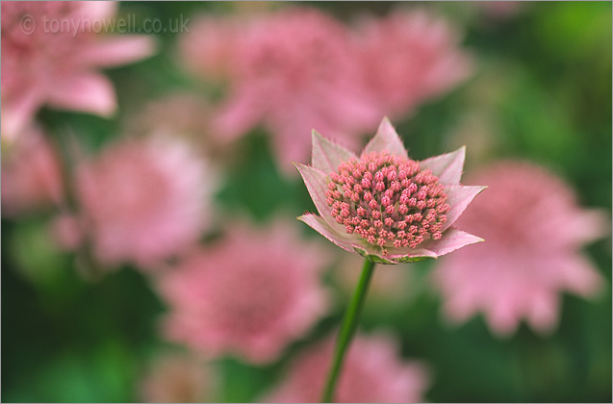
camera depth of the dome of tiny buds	5.5 in.
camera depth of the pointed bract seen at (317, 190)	5.6 in.
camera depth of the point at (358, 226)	5.5 in.
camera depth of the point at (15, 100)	7.7 in.
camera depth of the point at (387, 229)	5.5 in.
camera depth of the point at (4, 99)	7.8 in.
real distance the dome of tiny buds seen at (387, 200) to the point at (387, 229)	0.2 in.
